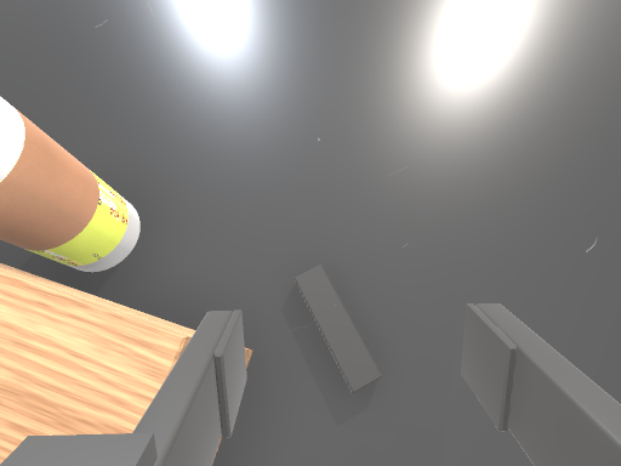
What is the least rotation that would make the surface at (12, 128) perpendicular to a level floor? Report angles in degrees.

0 deg.

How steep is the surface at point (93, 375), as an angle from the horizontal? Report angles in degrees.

0 deg.

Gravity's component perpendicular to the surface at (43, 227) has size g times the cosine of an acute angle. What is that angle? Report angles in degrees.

90 deg.

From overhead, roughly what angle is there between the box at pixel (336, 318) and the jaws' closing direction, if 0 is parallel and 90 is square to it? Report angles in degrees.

64 deg.

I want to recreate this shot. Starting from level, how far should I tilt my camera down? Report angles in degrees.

70 deg.

